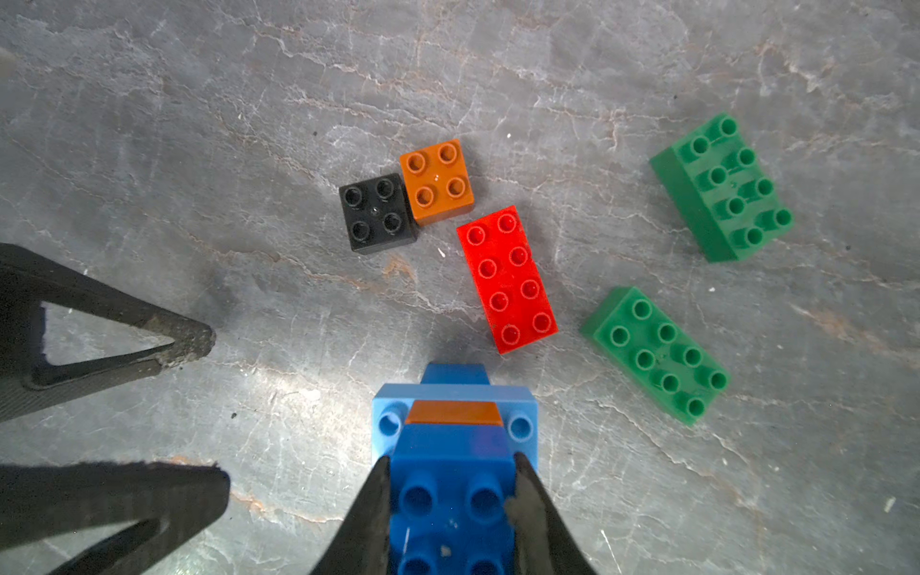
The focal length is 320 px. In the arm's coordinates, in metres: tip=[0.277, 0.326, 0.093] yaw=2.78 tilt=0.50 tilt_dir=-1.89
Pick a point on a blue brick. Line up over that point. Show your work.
Blue brick: pixel (452, 465)
Where the gripper would land: (452, 470)
Gap right in the image ≈ 0.000 m
Gap up in the image ≈ 0.009 m
Image right, in the arm's axes = (cos(yaw), sin(yaw)) = (cos(2.78), sin(2.78)) = (-0.935, 0.354)
Image up, in the arm's axes = (-sin(yaw), cos(yaw)) = (-0.354, -0.935)
Move = gap right × image right + gap up × image up = 0.000 × (-0.935, 0.354) + 0.009 × (-0.354, -0.935) = (-0.003, -0.008) m
Target = tip + move = (0.277, 0.326) + (-0.003, -0.008) = (0.274, 0.318) m
Distance to move = √((-0.003)² + (-0.008)²) = 0.009 m
Lined up before the move (within 0.02 m)? 0.009 < 0.02, so yes
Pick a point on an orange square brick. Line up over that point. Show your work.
Orange square brick: pixel (436, 176)
Where the gripper would land: (452, 470)
Gap right in the image ≈ -0.010 m
Gap up in the image ≈ 0.105 m
Image right, in the arm's axes = (cos(yaw), sin(yaw)) = (cos(2.78), sin(2.78)) = (-0.935, 0.354)
Image up, in the arm's axes = (-sin(yaw), cos(yaw)) = (-0.354, -0.935)
Move = gap right × image right + gap up × image up = -0.010 × (-0.935, 0.354) + 0.105 × (-0.354, -0.935) = (-0.028, -0.102) m
Target = tip + move = (0.277, 0.326) + (-0.028, -0.102) = (0.249, 0.224) m
Distance to move = √((-0.028)² + (-0.102)²) = 0.106 m
Lined up before the move (within 0.02 m)? 0.106 ≥ 0.02, so no
